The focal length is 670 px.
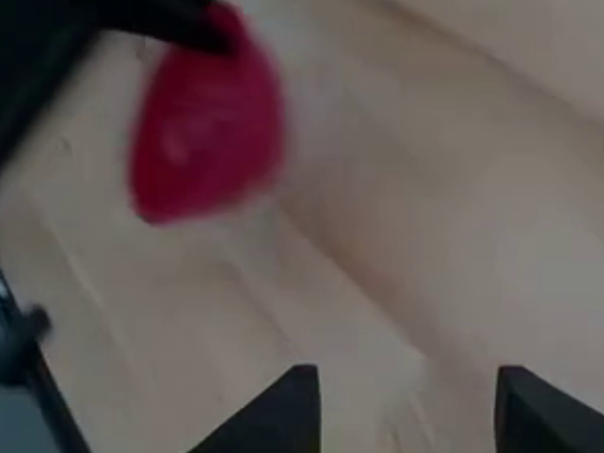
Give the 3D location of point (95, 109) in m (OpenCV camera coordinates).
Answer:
(-0.157, -0.088, 0.529)

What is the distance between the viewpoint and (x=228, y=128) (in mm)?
318

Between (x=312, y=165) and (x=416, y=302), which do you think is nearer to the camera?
(x=416, y=302)

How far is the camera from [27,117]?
0.568 m

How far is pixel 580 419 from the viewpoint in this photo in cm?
7.8

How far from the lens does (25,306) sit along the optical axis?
1.619ft

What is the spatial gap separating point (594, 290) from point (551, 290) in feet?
0.061

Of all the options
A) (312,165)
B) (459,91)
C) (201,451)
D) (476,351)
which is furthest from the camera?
(312,165)

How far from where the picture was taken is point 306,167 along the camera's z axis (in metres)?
0.393

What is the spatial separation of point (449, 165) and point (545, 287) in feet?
0.275

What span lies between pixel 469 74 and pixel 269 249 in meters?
0.146

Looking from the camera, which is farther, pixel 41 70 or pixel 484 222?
pixel 41 70

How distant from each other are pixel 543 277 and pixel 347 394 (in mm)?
111

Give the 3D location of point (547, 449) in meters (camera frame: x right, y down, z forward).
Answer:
(0.030, 0.027, 0.076)

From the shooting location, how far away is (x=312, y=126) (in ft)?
1.316

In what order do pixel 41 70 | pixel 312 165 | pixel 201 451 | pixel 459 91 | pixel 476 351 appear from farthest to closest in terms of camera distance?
pixel 41 70
pixel 312 165
pixel 459 91
pixel 476 351
pixel 201 451

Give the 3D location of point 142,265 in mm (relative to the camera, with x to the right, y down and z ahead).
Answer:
(-103, 26, 440)

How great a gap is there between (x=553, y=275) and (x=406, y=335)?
0.075 m

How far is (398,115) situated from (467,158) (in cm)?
5.2

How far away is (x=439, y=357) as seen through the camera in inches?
12.12

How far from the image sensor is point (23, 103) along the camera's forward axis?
1.849 ft

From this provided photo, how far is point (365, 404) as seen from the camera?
320 mm

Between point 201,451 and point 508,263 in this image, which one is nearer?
point 201,451
